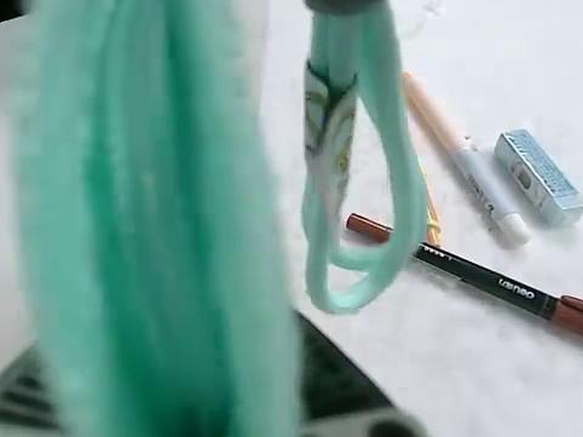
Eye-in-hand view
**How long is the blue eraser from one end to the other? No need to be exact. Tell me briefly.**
It's 0.06 m long.

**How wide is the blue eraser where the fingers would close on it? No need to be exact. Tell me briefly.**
Best guess: 0.02 m.

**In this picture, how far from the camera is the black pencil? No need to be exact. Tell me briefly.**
The black pencil sits about 0.26 m away.

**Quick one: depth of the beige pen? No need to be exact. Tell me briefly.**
Maybe 0.32 m.

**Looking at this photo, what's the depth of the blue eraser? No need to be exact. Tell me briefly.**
0.29 m, roughly.

